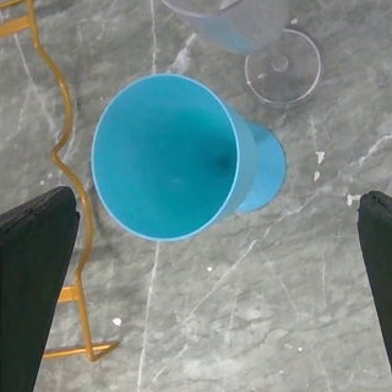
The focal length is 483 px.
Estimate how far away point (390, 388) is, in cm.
36.1
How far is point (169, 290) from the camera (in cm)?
41.1
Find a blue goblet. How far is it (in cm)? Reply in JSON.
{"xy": [173, 156], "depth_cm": 31.0}
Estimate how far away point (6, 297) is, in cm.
10.4
